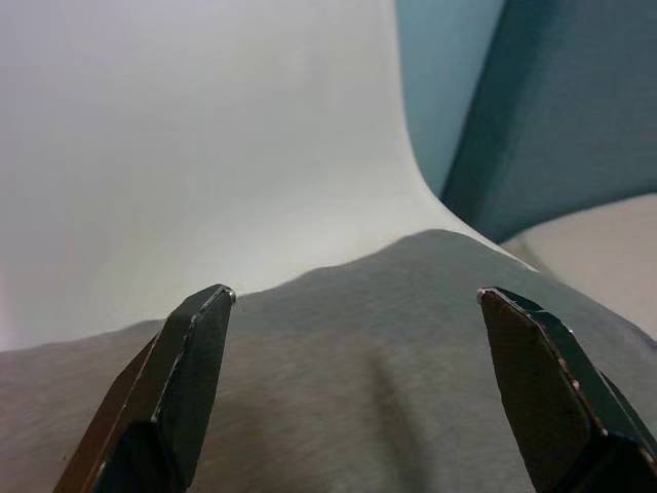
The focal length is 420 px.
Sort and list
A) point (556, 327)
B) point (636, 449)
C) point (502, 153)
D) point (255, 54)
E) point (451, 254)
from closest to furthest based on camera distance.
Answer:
point (636, 449) → point (556, 327) → point (255, 54) → point (451, 254) → point (502, 153)

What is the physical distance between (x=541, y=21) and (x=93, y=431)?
51.0 centimetres

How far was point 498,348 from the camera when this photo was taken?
10.2cm

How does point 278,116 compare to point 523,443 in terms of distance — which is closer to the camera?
point 523,443

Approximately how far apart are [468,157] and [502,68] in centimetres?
11.4

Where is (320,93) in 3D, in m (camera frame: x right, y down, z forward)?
(-0.010, -0.119, 0.332)

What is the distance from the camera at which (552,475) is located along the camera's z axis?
77mm

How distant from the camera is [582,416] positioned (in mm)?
68

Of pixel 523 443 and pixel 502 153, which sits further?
pixel 502 153

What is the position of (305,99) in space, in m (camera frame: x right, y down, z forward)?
(-0.021, -0.112, 0.325)

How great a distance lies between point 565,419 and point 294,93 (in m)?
0.29

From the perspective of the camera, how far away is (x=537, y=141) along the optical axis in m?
0.48

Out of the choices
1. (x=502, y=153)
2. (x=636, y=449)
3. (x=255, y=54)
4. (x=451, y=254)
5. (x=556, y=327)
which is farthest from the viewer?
(x=502, y=153)

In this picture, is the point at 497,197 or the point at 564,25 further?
the point at 497,197

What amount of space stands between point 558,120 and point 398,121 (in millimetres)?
197

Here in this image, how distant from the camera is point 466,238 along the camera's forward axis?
409 mm

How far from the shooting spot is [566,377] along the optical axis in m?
0.07

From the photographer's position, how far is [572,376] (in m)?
0.07

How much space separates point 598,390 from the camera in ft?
0.23

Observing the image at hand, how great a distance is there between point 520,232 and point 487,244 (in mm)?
148

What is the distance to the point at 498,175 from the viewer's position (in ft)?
1.71

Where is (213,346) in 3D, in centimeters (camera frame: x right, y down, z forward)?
(-2.7, 2.3, 9.4)

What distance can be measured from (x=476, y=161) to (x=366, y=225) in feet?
0.81
